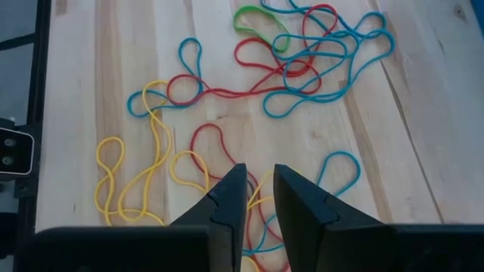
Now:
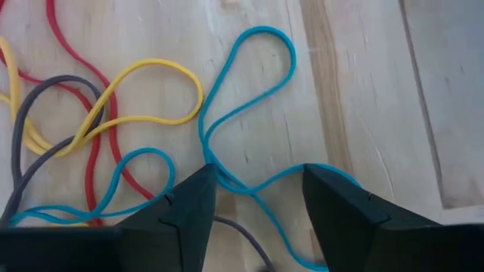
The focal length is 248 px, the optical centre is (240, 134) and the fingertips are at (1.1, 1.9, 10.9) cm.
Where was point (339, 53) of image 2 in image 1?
[378, 160]
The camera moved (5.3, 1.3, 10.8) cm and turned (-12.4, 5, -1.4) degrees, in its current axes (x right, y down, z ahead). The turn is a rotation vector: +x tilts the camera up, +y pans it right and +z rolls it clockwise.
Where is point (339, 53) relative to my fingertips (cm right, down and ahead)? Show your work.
Match in image 1: (378, 160)
Lens distortion: small
Corrected for the turn = (378, 160) rotated by (12.4, -5, 1.4) degrees = (351, 109)
Shift in y = 109 - 53 = 56 px
Pixels from centre = 109 - 134 = -25 px
Depth = (focal length * move down - pixels from centre * move ahead) / shift = (248 * 1.3 - (-25) * 10.8) / 56 = (322.4 - (-270)) / 56 = 592.4 / 56 = 10.6 cm
Right of the camera = (x - centre x) * depth / focal length = (339 - 240) * 10.6 / 248 = 4.2 cm
Down from the camera = (y - centre y) * depth / focal length = (53 - 134) * 10.6 / 248 = -3.5 cm
Offset = (right, down, depth) - fingertips = (4.2, -3.5, 10.6) - (1.1, 1.9, 10.9) = (3.1, -5.4, -0.3) cm
Between the fingers? no
